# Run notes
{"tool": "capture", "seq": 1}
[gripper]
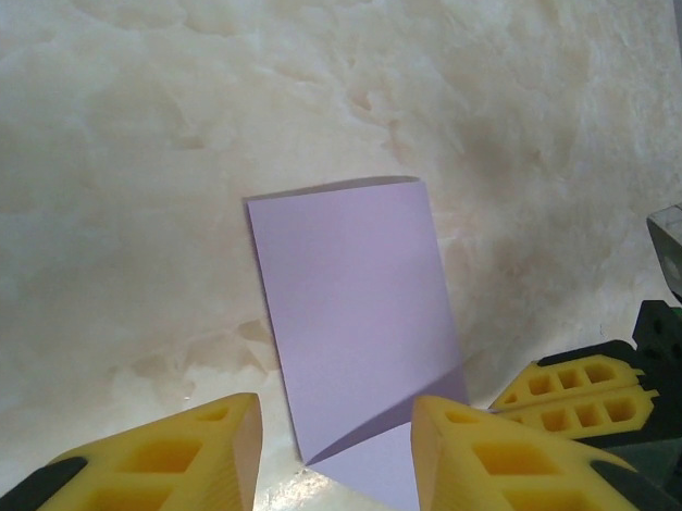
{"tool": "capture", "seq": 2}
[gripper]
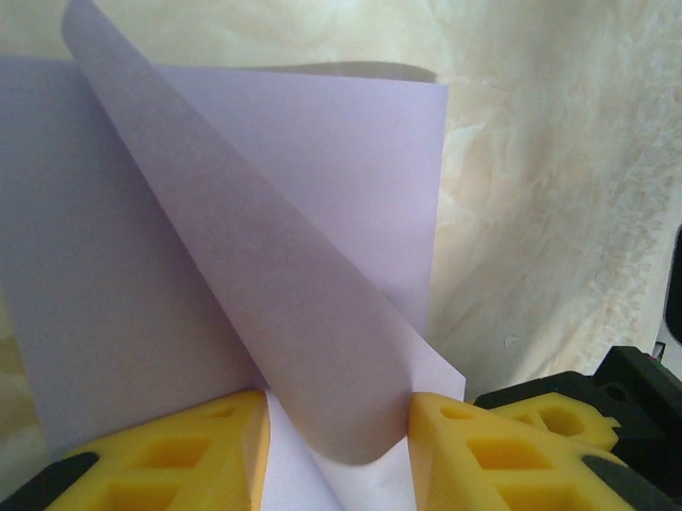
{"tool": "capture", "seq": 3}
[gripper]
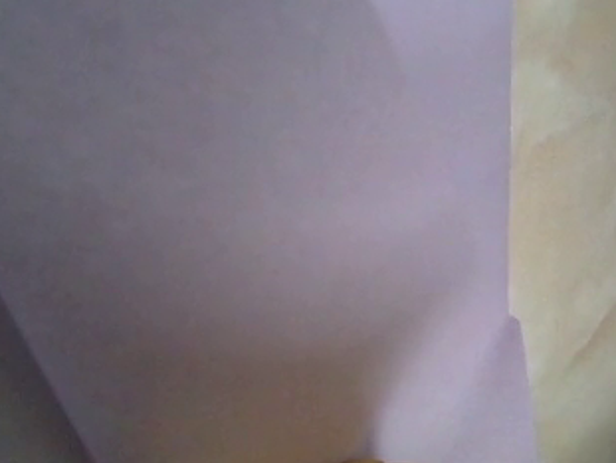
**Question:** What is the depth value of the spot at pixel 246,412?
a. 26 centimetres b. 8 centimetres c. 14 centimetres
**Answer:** b

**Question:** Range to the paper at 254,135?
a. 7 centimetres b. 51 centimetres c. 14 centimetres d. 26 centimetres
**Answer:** a

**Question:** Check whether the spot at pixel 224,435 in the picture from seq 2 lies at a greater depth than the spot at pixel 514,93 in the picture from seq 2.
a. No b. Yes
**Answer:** a

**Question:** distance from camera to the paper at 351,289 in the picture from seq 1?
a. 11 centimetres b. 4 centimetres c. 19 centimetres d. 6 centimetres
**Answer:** c

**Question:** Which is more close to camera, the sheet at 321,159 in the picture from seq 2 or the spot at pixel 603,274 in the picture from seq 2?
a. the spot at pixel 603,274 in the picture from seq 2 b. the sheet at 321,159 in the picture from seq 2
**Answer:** b

